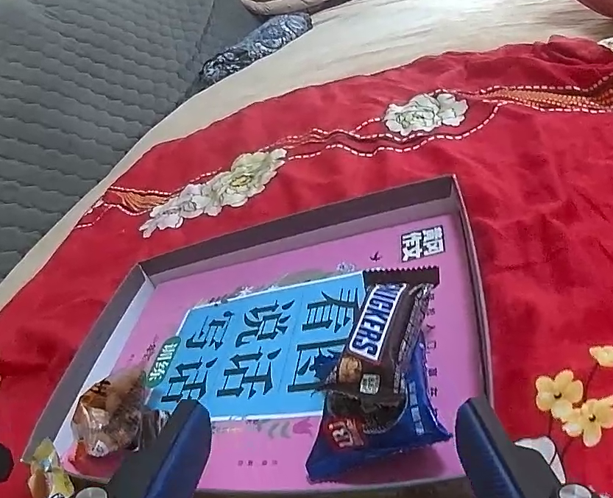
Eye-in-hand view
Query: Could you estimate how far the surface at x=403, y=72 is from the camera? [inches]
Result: Its depth is about 23.9 in.
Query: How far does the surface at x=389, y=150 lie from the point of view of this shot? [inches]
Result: 16.9 in from the camera.
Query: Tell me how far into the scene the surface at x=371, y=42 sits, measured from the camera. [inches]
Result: Around 34.9 in.
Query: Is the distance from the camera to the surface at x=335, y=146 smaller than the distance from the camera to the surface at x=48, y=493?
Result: nope
